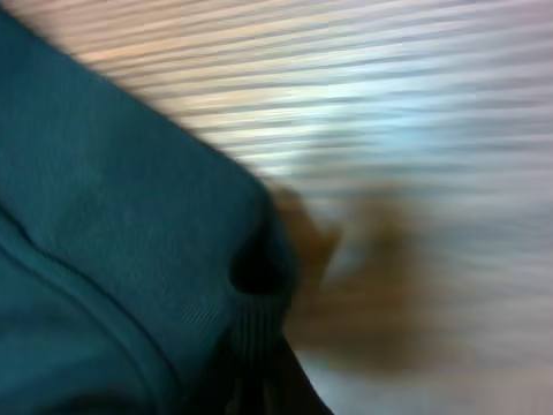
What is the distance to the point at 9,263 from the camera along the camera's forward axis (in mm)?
130

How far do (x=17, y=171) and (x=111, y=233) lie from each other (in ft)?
0.145

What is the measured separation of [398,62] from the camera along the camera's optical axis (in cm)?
10.5

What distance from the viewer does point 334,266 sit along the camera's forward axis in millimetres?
108

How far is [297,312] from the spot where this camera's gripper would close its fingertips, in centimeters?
2.0

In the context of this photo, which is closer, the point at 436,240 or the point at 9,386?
the point at 436,240

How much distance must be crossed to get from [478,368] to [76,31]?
6.35 inches

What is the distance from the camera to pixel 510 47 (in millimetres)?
101

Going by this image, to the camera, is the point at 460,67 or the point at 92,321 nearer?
the point at 460,67

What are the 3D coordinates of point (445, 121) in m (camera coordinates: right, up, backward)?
(0.045, 0.023, -0.103)

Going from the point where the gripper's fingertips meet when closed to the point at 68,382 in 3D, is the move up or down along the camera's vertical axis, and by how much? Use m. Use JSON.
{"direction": "down", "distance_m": 0.027}

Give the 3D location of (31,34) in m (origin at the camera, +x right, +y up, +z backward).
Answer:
(-0.088, 0.062, -0.127)

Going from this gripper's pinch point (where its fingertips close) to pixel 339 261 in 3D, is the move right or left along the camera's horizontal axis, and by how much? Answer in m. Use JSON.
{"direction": "right", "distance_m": 0.024}

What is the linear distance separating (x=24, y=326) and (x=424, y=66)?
15.8 centimetres

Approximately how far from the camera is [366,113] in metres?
0.107

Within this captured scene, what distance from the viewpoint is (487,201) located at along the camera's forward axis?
0.102 meters

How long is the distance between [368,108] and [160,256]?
0.256 feet

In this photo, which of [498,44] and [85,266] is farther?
[85,266]

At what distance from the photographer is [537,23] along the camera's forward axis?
0.099 m

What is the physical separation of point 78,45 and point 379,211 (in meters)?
0.113

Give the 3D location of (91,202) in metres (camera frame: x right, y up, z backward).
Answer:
(-0.063, 0.002, -0.124)

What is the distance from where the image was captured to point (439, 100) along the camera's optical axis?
104 mm

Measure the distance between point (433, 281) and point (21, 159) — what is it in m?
0.142

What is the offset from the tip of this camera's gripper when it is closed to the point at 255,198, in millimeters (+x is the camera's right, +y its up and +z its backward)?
(0, 37, -19)

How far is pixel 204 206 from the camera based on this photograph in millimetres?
117
